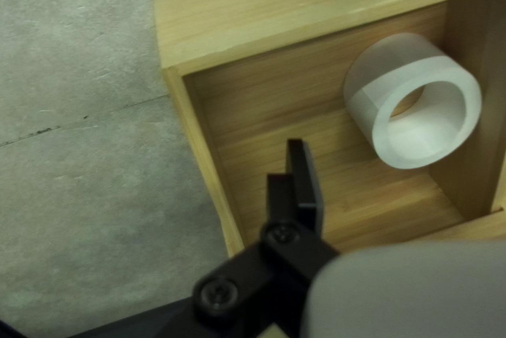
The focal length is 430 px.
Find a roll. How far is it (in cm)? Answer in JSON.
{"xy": [403, 64], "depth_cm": 21.6}
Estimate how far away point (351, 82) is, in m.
0.24
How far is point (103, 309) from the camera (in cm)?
51.8
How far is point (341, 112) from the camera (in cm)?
26.2
